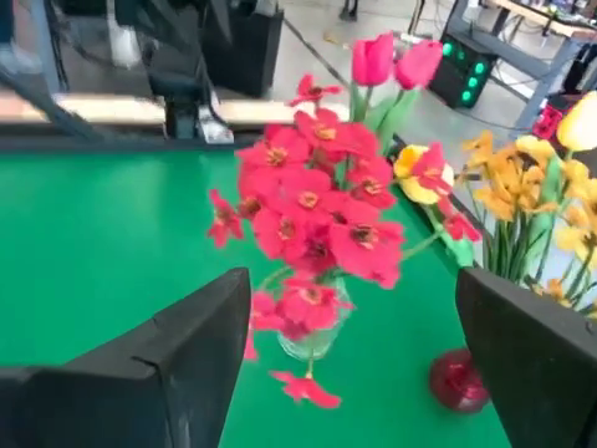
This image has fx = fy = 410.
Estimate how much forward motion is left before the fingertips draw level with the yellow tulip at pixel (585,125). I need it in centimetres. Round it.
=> 22
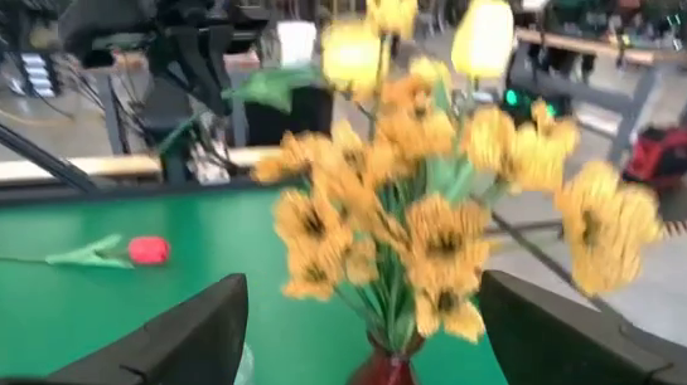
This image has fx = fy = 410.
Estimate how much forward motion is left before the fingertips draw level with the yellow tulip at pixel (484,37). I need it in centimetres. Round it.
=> 16
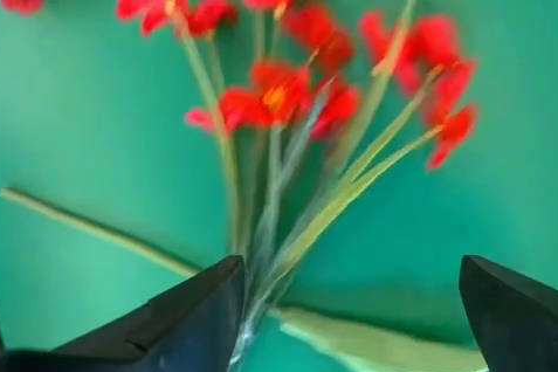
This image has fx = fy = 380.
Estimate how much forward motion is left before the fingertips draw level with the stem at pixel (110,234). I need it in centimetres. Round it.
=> 12
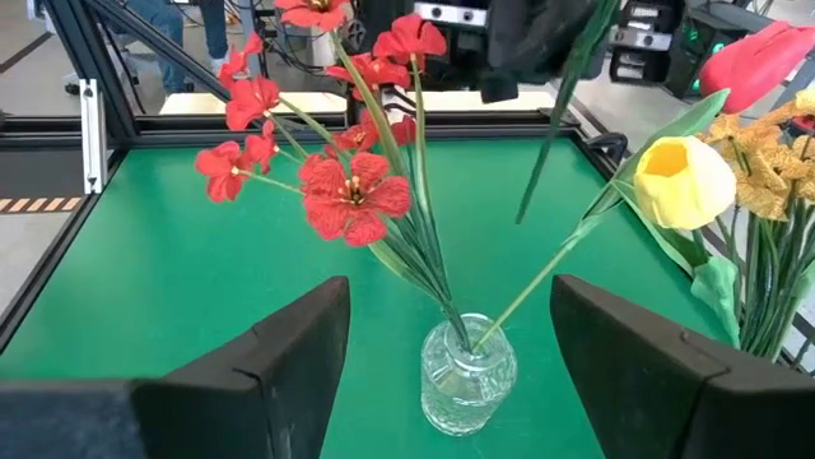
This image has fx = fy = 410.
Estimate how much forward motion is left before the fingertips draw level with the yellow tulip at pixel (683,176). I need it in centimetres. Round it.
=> 5
